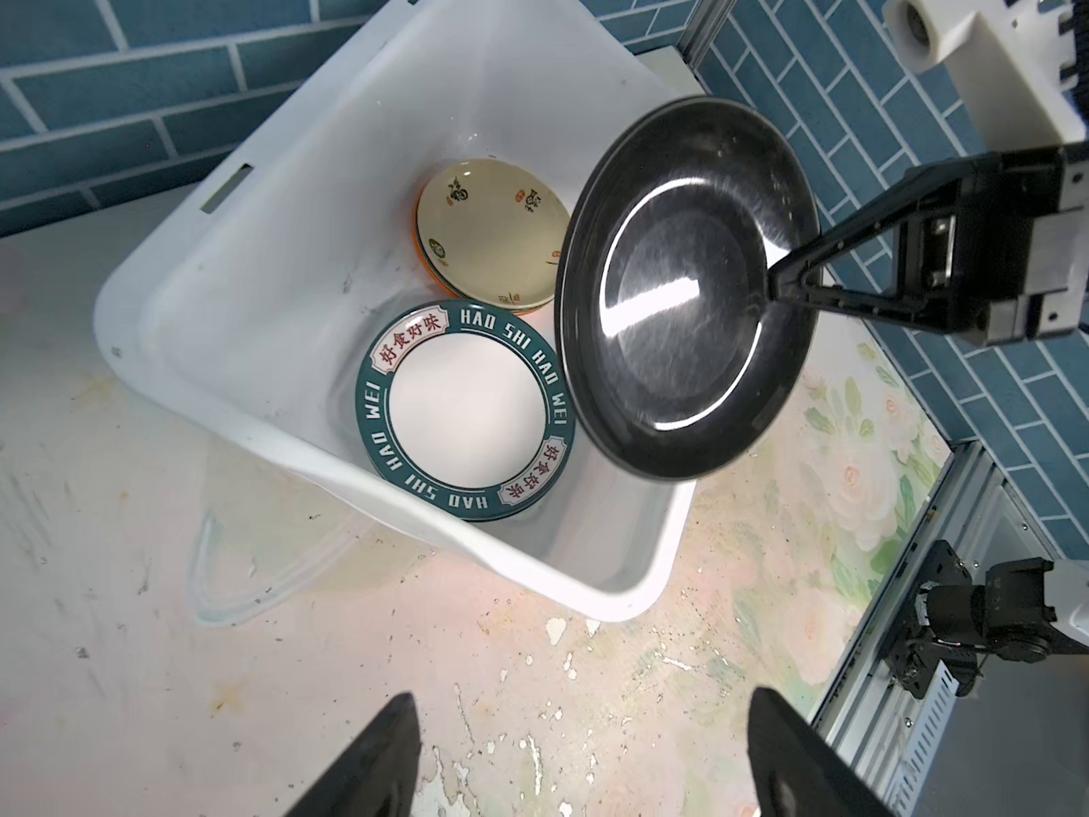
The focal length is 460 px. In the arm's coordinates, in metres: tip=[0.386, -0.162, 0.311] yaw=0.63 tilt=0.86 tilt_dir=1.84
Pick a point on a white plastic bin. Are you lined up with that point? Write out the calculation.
White plastic bin: pixel (242, 310)
Spot straight below the gripper: (431, 639)
Error right in the image ≈ -0.131 m
Error up in the image ≈ 0.175 m
Image right, in the arm's axes = (cos(yaw), sin(yaw)) = (cos(0.63), sin(0.63)) = (0.808, 0.589)
Image up, in the arm's axes = (-sin(yaw), cos(yaw)) = (-0.589, 0.808)
Move = error right × image right + error up × image up = -0.131 × (0.808, 0.589) + 0.175 × (-0.589, 0.808) = (-0.209, 0.064) m
New position = tip + move = (0.386, -0.162) + (-0.209, 0.064) = (0.177, -0.098) m
Distance to move = √((-0.209)² + 0.064²) = 0.219 m
Lined up (within 0.02 m)? 0.219 ≥ 0.02, so no
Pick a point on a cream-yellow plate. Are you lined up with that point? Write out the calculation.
Cream-yellow plate: pixel (492, 219)
Spot straight below the gripper: (431, 639)
Error right in the image ≈ 0.021 m
Error up in the image ≈ 0.351 m
Image right, in the arm's axes = (cos(yaw), sin(yaw)) = (cos(0.63), sin(0.63)) = (0.808, 0.589)
Image up, in the arm's axes = (-sin(yaw), cos(yaw)) = (-0.589, 0.808)
Move = error right × image right + error up × image up = 0.021 × (0.808, 0.589) + 0.351 × (-0.589, 0.808) = (-0.190, 0.296) m
New position = tip + move = (0.386, -0.162) + (-0.190, 0.296) = (0.196, 0.134) m
Distance to move = √((-0.190)² + 0.296²) = 0.352 m
Lined up (within 0.02 m)? 0.352 ≥ 0.02, so no
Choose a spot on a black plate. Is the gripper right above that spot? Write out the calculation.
Black plate: pixel (683, 353)
Spot straight below the gripper: (431, 639)
Error right in the image ≈ 0.077 m
Error up in the image ≈ 0.123 m
Image right, in the arm's axes = (cos(yaw), sin(yaw)) = (cos(0.63), sin(0.63)) = (0.808, 0.589)
Image up, in the arm's axes = (-sin(yaw), cos(yaw)) = (-0.589, 0.808)
Move = error right × image right + error up × image up = 0.077 × (0.808, 0.589) + 0.123 × (-0.589, 0.808) = (-0.010, 0.145) m
New position = tip + move = (0.386, -0.162) + (-0.010, 0.145) = (0.376, -0.017) m
Distance to move = √((-0.010)² + 0.145²) = 0.145 m
Lined up (within 0.02 m)? 0.145 ≥ 0.02, so no
